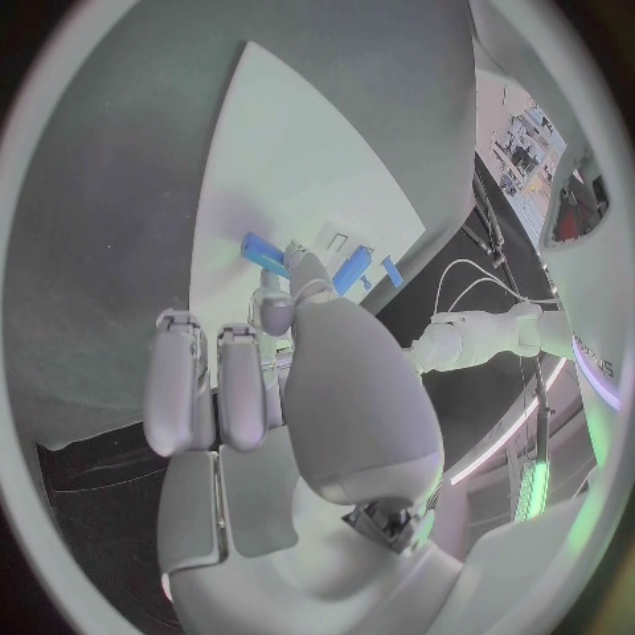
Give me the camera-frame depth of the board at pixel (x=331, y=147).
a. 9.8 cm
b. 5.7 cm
a
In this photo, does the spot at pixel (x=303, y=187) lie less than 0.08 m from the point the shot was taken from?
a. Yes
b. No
b
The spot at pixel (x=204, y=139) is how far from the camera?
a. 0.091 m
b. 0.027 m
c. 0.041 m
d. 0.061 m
d
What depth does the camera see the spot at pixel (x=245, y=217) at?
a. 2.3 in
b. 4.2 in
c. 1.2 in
b
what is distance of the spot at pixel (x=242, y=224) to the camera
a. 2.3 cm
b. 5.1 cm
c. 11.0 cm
c
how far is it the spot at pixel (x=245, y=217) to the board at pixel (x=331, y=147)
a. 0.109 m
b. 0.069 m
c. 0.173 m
b
